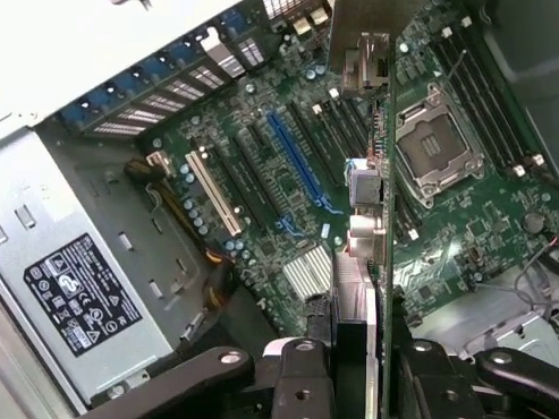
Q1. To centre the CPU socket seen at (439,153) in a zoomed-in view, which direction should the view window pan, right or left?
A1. right

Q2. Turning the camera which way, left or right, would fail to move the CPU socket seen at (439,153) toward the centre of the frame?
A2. left

